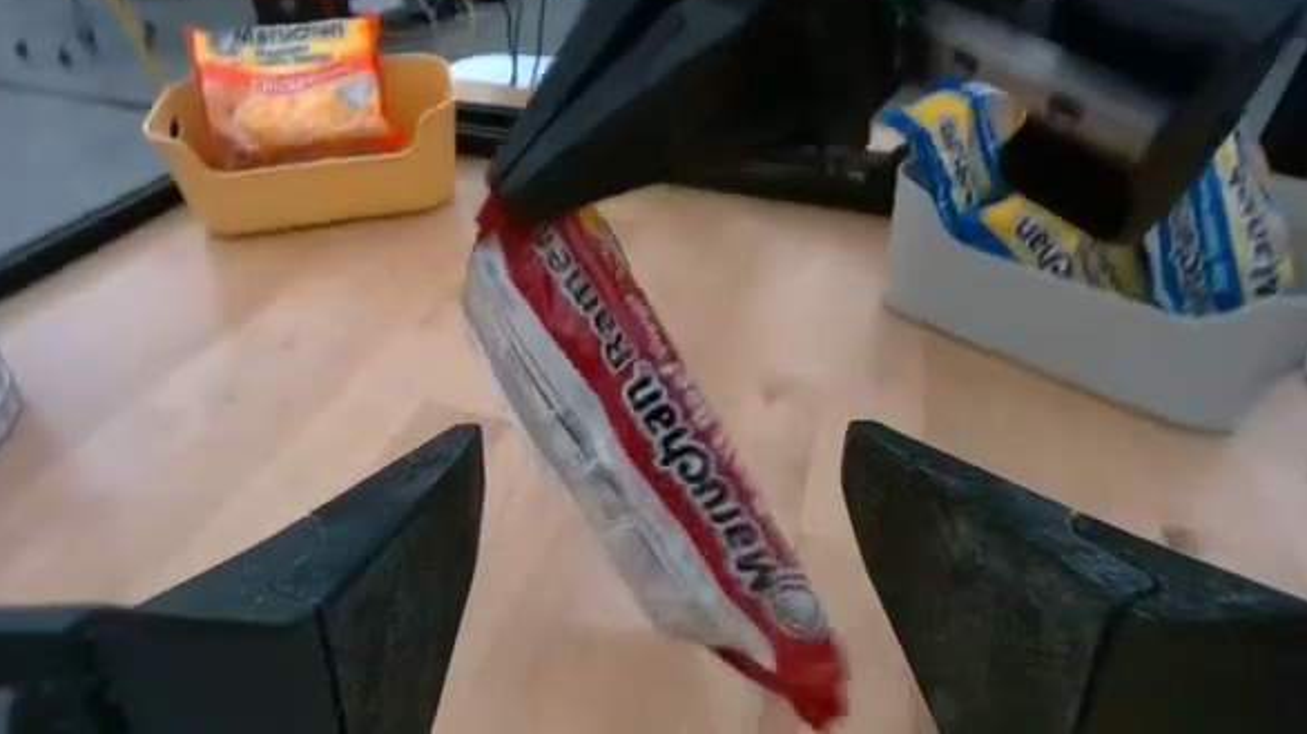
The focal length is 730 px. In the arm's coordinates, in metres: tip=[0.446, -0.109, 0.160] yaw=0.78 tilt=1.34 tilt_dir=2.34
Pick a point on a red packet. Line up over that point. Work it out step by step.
Red packet: at (643, 456)
Going straight down, the gripper lands: below the image
Error right in the image ≈ -0.001 m
Error up in the image ≈ 0.039 m
Image right, in the arm's axes = (cos(yaw), sin(yaw)) = (cos(0.78), sin(0.78)) = (0.711, 0.703)
Image up, in the arm's axes = (-sin(yaw), cos(yaw)) = (-0.703, 0.711)
Move = error right × image right + error up × image up = -0.001 × (0.711, 0.703) + 0.039 × (-0.703, 0.711) = (-0.028, 0.027) m
Target = tip + move = (0.446, -0.109) + (-0.028, 0.027) = (0.418, -0.082) m
Length of the move = √((-0.028)² + 0.027²) = 0.039 m
Lined up to begin with (within 0.02 m)? 0.039 ≥ 0.02, so no
